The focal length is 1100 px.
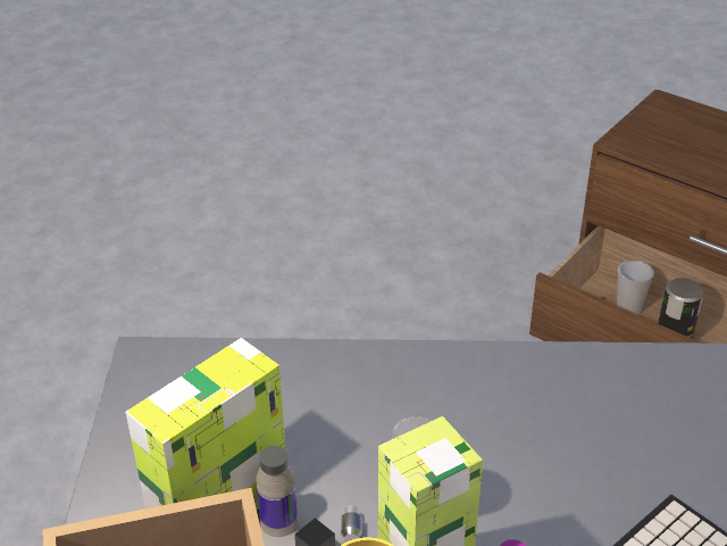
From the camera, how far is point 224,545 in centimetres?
109.1

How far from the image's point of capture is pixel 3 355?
2.73 m

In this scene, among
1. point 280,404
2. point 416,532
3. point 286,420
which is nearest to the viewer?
point 416,532

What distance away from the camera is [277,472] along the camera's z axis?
1.17m

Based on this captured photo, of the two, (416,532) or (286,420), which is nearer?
(416,532)

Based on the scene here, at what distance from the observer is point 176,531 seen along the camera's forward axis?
1060 millimetres

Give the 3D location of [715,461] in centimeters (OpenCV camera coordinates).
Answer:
(41.7, 22.3, 131.2)

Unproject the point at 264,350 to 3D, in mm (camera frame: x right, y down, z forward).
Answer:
(-133, 104, 1464)

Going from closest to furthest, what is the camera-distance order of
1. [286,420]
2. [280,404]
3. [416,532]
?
[416,532] → [280,404] → [286,420]

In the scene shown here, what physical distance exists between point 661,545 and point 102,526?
1.957ft

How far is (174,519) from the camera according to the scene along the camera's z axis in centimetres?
104.8

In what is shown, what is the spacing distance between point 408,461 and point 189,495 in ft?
0.80

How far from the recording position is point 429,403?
138.8 centimetres

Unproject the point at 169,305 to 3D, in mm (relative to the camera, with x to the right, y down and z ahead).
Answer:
(-511, 85, 2876)

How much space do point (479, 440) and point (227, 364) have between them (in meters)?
0.36

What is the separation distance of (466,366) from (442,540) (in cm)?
37.9

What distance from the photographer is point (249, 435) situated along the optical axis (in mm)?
1164

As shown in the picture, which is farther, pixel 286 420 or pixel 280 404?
pixel 286 420

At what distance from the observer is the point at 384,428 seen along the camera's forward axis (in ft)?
4.45

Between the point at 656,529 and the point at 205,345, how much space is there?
2.043 ft

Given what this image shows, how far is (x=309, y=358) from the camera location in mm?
1452

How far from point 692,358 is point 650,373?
6.6cm
